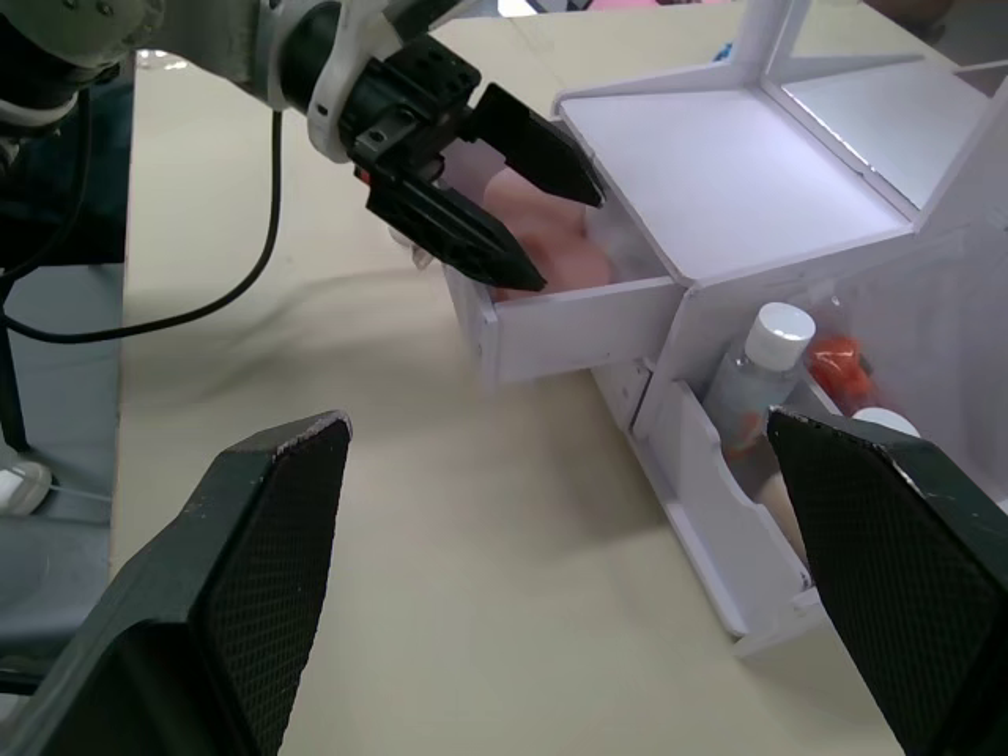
Compared to 0.9 cm, is the white cap at (x=781, y=331) wider? Return a boolean. -> true
